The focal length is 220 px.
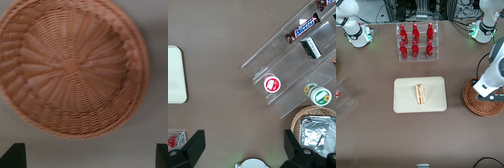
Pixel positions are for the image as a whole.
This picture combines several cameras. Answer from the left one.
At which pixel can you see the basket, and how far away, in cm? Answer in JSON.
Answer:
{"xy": [68, 61], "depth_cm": 44.5}

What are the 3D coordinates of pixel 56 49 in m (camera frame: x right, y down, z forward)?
(-0.054, -0.067, 0.441)

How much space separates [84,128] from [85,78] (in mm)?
104

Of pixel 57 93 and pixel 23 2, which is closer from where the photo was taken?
pixel 23 2

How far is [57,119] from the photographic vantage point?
1.597ft

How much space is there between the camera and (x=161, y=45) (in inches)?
15.92

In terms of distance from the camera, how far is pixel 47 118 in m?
0.483

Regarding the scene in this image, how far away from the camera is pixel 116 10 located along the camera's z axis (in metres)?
0.343

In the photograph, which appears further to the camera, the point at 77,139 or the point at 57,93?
the point at 77,139

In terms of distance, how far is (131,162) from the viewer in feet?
1.726

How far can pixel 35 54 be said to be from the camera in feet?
1.491

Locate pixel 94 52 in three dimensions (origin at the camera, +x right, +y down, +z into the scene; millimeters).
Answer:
(22, -62, 425)

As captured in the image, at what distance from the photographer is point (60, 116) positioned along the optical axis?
489 mm

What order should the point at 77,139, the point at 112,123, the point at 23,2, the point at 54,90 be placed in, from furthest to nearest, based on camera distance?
the point at 77,139 > the point at 54,90 > the point at 112,123 > the point at 23,2

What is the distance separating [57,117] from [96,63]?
0.149m

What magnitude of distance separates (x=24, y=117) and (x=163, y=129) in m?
0.296

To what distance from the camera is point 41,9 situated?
1.302 ft

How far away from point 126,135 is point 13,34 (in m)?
0.317
